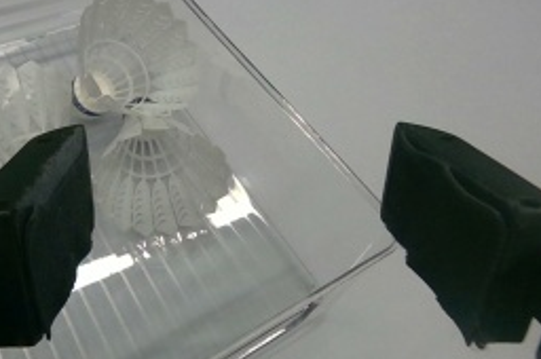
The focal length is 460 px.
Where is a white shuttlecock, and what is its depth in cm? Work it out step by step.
Pixel: (136, 79)
Edges: (79, 51), (195, 51)
Span in pixels = 195 - 79 = 116 px
Real span ≈ 5.9 cm
Depth = focal length * real span / span in pixels = 460 * 5.9 / 116 = 23.4 cm
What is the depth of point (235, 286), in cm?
22.6
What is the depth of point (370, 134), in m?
0.298
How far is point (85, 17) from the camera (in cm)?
21.3
